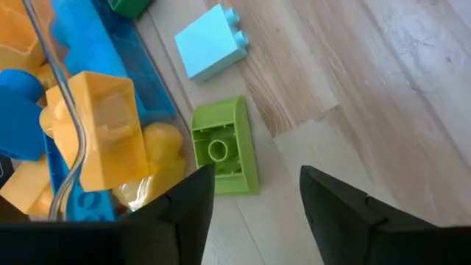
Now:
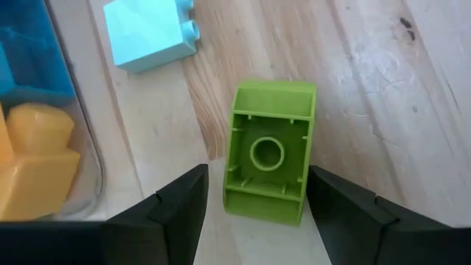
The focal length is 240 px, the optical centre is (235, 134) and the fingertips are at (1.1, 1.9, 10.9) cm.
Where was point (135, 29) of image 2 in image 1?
[199, 49]
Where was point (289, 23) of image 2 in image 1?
[320, 13]
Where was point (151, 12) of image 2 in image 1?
[209, 32]
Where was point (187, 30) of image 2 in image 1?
[238, 39]
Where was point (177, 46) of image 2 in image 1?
[233, 53]
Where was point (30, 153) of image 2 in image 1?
[158, 164]
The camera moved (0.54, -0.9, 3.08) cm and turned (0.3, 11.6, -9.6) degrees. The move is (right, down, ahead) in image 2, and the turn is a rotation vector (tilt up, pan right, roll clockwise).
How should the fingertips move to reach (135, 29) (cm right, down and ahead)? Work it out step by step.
Match in image 1: (199, 49)
Lens distortion: small
Corrected for the turn = (199, 49) rotated by (-0.3, -11.6, 9.6) degrees = (163, 37)
Parallax in x = 163 − 135 = 28 px
Pixels from centre = 163 − 235 = -72 px
Depth = (focal length × move right − pixels from centre × move ahead) / parallax = (240 × 0.54 − (-72) × 3.08) / 28 = (129.6 − (-221.76)) / 28 = 351.36 / 28 = 12.5 cm
Right of the camera = (x − centre x) × depth / focal length = (135 − 235) × 12.5 / 240 = -5.2 cm
Down from the camera = (y − centre y) × depth / focal length = (29 − 134) × 12.5 / 240 = -5.5 cm
Offset = (right, down, depth) − fingertips = (-5.2, -5.5, 12.5) − (1.1, 1.9, 10.9) = (-6.3, -7.4, 1.6) cm
Between the fingers? no
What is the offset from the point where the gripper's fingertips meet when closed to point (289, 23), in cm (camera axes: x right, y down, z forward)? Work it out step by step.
Match in image 1: (320, 13)
Lens distortion: small
Corrected for the turn = (320, 13) rotated by (-0.3, -11.6, 9.6) degrees = (286, 32)
Parallax in y = 32 − 23 = 9 px, too small to triangulate
Estimated depth ≈ 11.2 cm
Right of the camera = (x − centre x) × depth / focal length = (289 − 235) × 11.2 / 240 = 2.5 cm
Down from the camera = (y − centre y) × depth / focal length = (23 − 134) × 11.2 / 240 = -5.2 cm
Offset = (right, down, depth) − fingertips = (2.5, -5.2, 11.2) − (1.1, 1.9, 10.9) = (1.4, -7.1, 0.3) cm
Between the fingers? no
